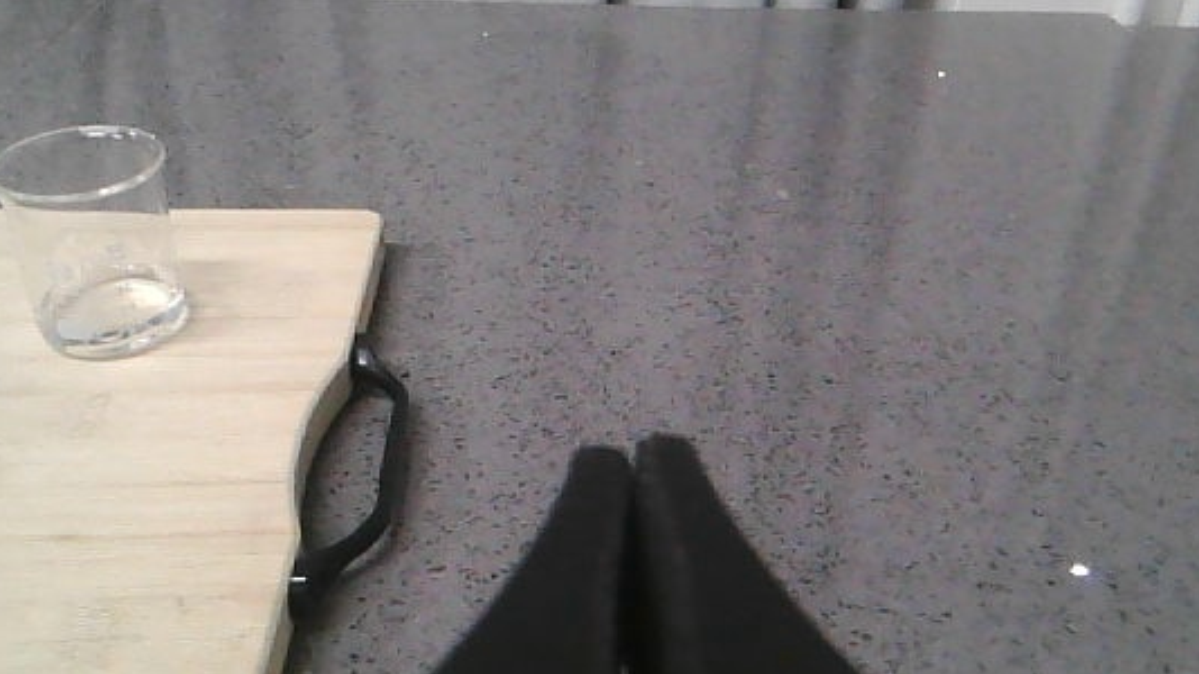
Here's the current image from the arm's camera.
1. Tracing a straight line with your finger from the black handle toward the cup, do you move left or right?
left
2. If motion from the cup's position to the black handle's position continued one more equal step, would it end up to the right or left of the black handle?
right
